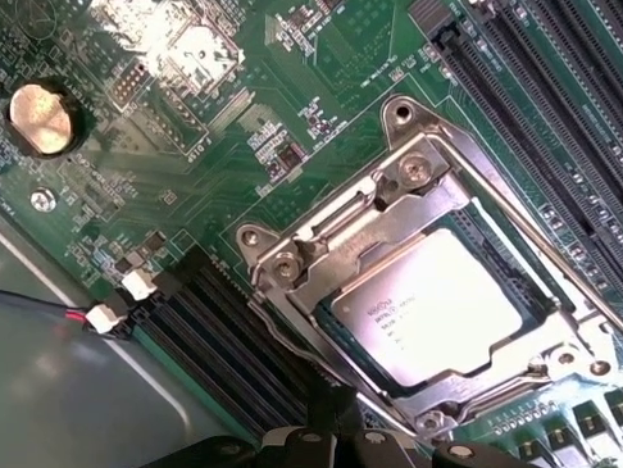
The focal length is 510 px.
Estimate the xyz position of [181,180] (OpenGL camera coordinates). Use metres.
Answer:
(-0.039, 0.016, -0.153)

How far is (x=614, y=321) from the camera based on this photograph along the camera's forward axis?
5.64 inches

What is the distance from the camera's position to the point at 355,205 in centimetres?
13.8

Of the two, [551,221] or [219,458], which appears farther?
[551,221]

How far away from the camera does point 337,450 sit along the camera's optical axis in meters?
0.11

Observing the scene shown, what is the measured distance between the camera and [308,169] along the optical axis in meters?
0.14

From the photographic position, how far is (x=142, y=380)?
0.18 metres

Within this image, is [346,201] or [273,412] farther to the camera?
[273,412]

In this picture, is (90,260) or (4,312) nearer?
(4,312)

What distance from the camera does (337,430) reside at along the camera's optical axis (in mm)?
121

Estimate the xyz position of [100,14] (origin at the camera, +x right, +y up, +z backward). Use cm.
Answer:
(-5.7, 6.0, -13.8)

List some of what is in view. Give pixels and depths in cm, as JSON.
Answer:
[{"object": "green motherboard", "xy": [204, 142], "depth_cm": 14.7}, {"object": "cpu", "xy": [430, 304], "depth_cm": 14.5}]

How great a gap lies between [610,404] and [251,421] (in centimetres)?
11.8

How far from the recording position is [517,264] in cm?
13.9

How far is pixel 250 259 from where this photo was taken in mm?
158

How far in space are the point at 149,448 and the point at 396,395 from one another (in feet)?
0.27

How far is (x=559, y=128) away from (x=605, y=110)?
11mm

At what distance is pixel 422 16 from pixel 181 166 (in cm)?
8.0
